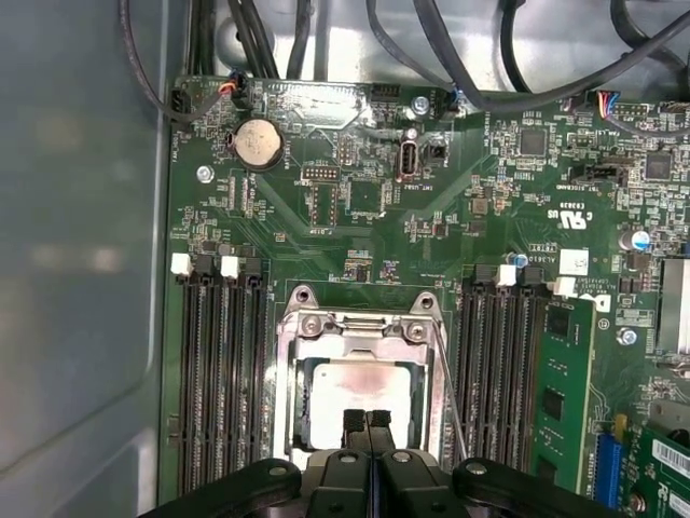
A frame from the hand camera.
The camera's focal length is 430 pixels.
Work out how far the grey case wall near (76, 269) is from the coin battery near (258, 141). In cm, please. approximately 8.9 cm
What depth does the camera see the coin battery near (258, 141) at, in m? approximately 0.185 m
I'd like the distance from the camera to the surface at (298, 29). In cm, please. approximately 20.4 cm
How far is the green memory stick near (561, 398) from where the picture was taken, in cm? approximately 17.2 cm
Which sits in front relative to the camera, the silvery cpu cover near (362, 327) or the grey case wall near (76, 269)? the grey case wall
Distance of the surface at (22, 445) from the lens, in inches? approximately 4.4 in
